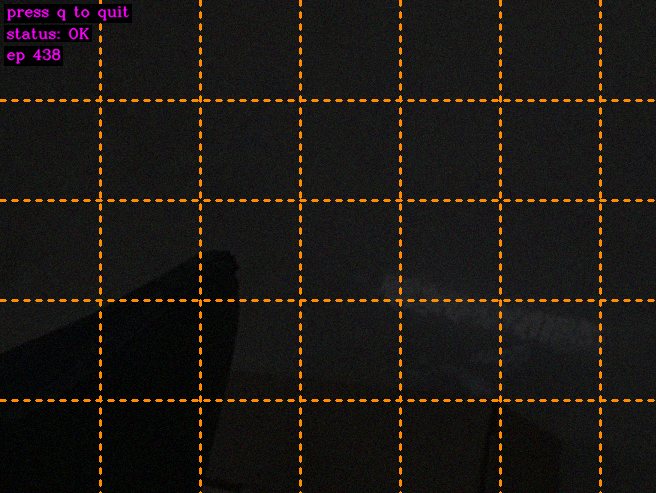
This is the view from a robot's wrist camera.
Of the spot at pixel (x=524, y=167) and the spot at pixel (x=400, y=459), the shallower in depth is the spot at pixel (x=400, y=459).
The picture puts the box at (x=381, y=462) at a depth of 14 in.
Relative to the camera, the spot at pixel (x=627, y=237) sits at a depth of 17 in.
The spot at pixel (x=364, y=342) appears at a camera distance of 19 in.
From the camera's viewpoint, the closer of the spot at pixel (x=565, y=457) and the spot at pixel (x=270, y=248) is the spot at pixel (x=565, y=457).
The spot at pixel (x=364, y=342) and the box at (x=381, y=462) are 5 in apart.
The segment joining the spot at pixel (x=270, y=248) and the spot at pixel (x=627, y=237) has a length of 9 in.
